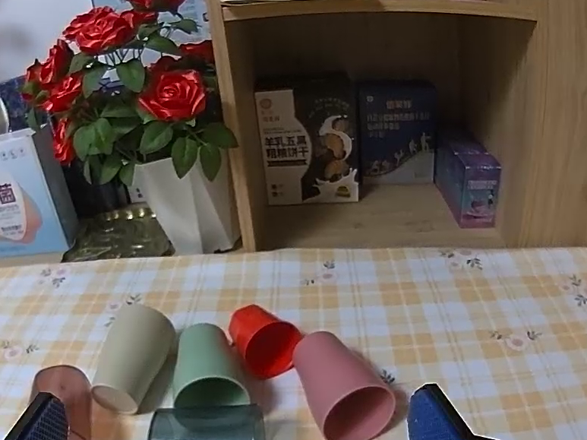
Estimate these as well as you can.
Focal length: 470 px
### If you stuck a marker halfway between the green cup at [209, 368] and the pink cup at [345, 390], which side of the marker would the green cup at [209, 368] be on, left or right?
left

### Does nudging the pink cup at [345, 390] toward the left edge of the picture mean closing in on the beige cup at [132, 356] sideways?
yes

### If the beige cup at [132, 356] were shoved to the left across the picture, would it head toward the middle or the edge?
the edge

